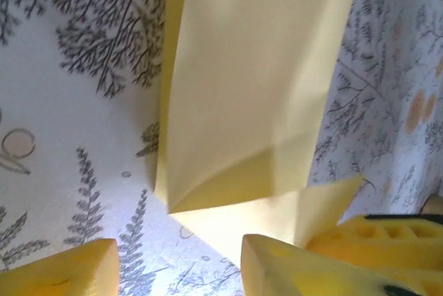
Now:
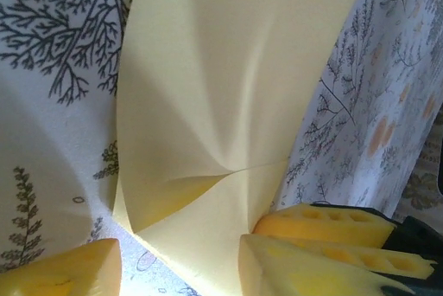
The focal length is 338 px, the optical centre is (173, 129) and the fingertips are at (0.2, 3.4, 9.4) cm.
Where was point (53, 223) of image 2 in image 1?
[109, 193]
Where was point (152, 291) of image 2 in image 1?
[197, 257]
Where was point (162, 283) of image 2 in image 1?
[205, 251]
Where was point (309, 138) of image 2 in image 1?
[334, 116]
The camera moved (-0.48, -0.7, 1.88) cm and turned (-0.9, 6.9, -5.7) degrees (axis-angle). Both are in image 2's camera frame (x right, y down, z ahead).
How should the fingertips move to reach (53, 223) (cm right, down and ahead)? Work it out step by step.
Match in image 1: (109, 193)
Lens distortion: small
With the camera's turn undone = (109, 193) rotated by (0.9, -6.9, 5.7) degrees = (60, 181)
Disparity in y = 181 - 223 = -42 px
Pixels from centre = 181 - 129 = 52 px
Depth = (focal length * move down - pixels from centre * move ahead) / disparity = (338 * (-0.7) - 52 * 1.88) / (-42) = (-236.6 - 97.76) / (-42) = -334.36 / (-42) = 8.0 cm
Right of the camera = (x - centre x) * depth / focal length = (53 - 173) * 8.0 / 338 = -2.8 cm
Down from the camera = (y - centre y) * depth / focal length = (223 - 129) * 8.0 / 338 = 2.2 cm
From the fingertips = (right, down, depth) - fingertips = (-2.8, 2.2, 8.0) - (0.2, 3.4, 9.4) = (-3.0, -1.2, -1.4) cm
Between the fingers? maybe
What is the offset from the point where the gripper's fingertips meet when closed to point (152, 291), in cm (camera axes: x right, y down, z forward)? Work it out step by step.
Match in image 1: (197, 257)
Lens distortion: small
With the camera's turn undone = (197, 257) rotated by (0.9, -6.9, 5.7) degrees = (144, 251)
Disparity in y = 251 - 291 = -40 px
Pixels from centre = 251 - 129 = 122 px
Depth = (focal length * move down - pixels from centre * move ahead) / disparity = (338 * (-0.7) - 122 * 1.88) / (-40) = (-236.6 - 229.36) / (-40) = -465.96 / (-40) = 11.6 cm
Right of the camera = (x - centre x) * depth / focal length = (152 - 173) * 11.6 / 338 = -0.7 cm
Down from the camera = (y - centre y) * depth / focal length = (291 - 129) * 11.6 / 338 = 5.6 cm
From the fingertips = (right, down, depth) - fingertips = (-0.7, 5.6, 11.6) - (0.2, 3.4, 9.4) = (-0.9, 2.2, 2.2) cm
Between the fingers? no
